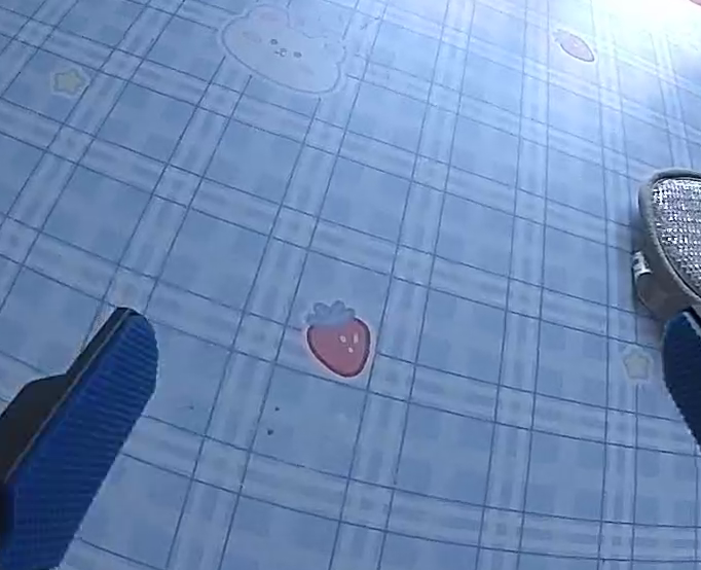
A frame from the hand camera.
Prompt: What's the distance to the point at column 462, row 368 from the camera position? Report lengths in millimetres. Roughly is fine.
Response: Roughly 251 mm

Prompt: Where along the depth axis is the point at column 393, row 84, counting from the camera? Report lengths in millimetres. Roughly is fine.
Response: Roughly 310 mm

Prompt: How far does the point at column 358, row 100 lie from the point of view of this shot? Report lengths in millimetres. Roughly is fine.
Response: Roughly 300 mm

